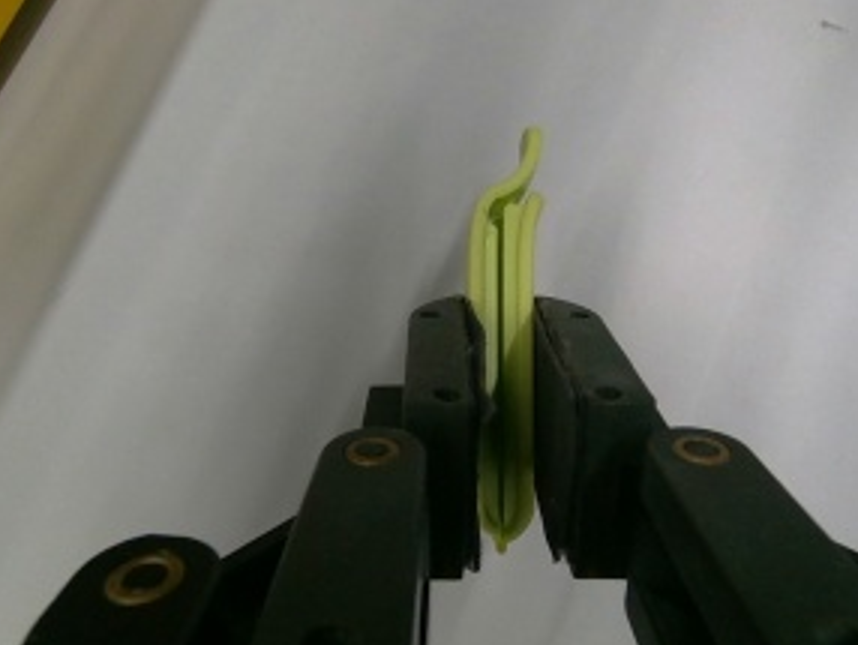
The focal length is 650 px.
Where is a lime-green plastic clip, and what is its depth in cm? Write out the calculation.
Position in the image: (511, 310)
Edges: (497, 547), (505, 181)
Span in the image = sqrt((505 - 497)**2 + (547 - 181)**2) = 366 px
True span ~ 5.2 cm
Distance from the camera = focal length * true span / span in the image = 650 * 5.2 / 366 = 9.2 cm
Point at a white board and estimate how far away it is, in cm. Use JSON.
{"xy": [796, 220], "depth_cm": 13.5}
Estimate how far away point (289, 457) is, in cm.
13.6
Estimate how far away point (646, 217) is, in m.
0.139
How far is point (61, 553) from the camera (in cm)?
13.6
